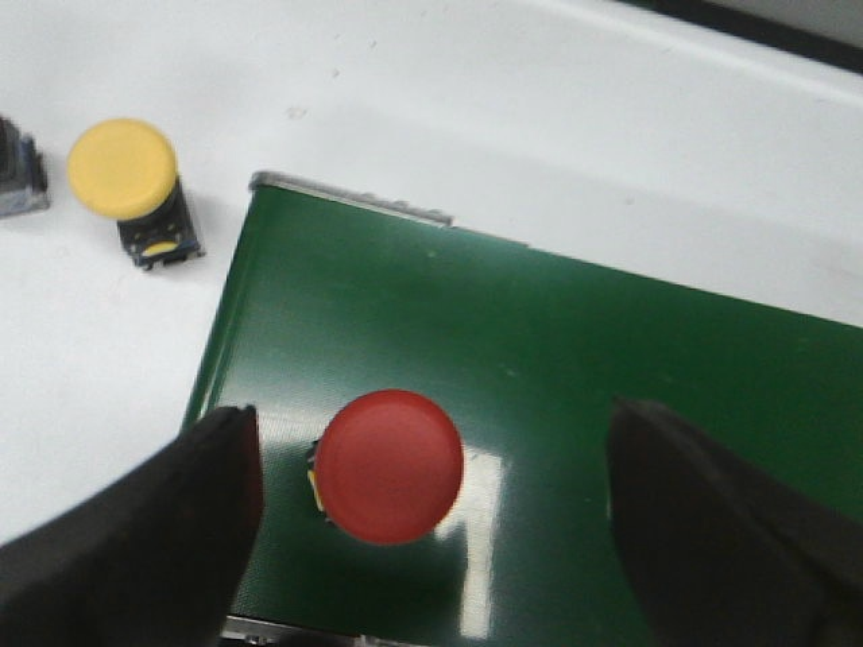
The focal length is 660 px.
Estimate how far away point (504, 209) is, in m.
0.342
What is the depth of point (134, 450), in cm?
29.3
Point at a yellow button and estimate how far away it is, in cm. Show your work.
Pixel: (122, 167)
Edge pixels: (85, 132), (159, 205)
Size in pixels = sqrt((159 - 85)**2 + (205 - 132)**2) = 104 px
Physical size ~ 3.8 cm
Distance from the camera = focal length * physical size / size in pixels = 660 * 3.8 / 104 = 24.1 cm
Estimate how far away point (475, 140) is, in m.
0.350
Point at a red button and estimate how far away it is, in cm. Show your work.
Pixel: (387, 458)
Edge pixels: (389, 390), (389, 543)
Size in pixels = 543 - 390 = 153 px
Physical size ~ 3.3 cm
Distance from the camera = focal length * physical size / size in pixels = 660 * 3.3 / 153 = 14.2 cm
